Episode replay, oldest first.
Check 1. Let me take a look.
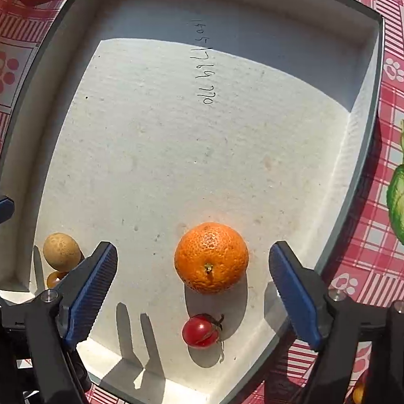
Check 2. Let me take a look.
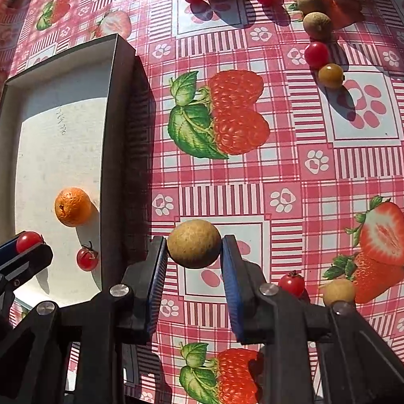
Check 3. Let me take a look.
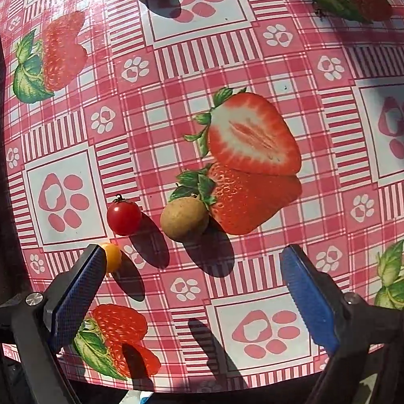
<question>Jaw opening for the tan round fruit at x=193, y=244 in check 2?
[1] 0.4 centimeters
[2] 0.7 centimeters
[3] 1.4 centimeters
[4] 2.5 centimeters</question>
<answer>[4] 2.5 centimeters</answer>
